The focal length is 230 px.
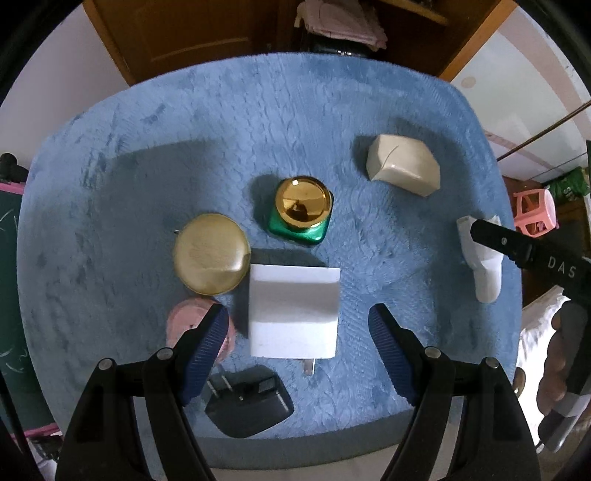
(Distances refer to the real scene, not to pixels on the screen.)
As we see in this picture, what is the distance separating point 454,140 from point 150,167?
0.300 meters

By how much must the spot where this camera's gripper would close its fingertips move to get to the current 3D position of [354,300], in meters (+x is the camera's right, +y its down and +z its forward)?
(0.042, 0.003, 0.024)

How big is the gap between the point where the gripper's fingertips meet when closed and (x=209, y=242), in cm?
6.7

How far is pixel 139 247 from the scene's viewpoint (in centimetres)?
14.4

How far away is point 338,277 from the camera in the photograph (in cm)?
12.8

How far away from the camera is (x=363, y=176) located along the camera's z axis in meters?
0.166

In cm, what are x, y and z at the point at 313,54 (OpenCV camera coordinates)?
(1.9, -20.9, 18.0)

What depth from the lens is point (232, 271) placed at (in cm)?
13.7

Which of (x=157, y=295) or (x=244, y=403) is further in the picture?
(x=157, y=295)

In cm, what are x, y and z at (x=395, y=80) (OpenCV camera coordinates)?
(11.1, -18.6, 18.5)

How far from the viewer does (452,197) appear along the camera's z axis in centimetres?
17.3

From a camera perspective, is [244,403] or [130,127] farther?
[130,127]

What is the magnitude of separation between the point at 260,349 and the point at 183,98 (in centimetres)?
22.0

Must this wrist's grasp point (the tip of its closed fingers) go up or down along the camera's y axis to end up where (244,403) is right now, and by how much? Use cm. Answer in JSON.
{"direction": "down", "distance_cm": 6.6}

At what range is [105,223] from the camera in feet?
0.469

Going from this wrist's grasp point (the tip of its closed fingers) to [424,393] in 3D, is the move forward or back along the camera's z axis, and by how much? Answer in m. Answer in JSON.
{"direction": "back", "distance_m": 0.080}

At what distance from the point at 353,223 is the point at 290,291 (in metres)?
0.071

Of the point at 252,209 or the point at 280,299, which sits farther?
the point at 252,209

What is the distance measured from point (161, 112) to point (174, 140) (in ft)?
0.142

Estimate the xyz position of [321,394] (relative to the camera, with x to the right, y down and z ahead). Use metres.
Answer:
(0.019, 0.110, 0.144)

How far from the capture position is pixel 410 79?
0.619 feet

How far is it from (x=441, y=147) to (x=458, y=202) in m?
0.058

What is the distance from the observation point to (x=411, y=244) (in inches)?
6.45

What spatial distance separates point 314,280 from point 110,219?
0.566ft

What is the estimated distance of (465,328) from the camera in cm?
16.1
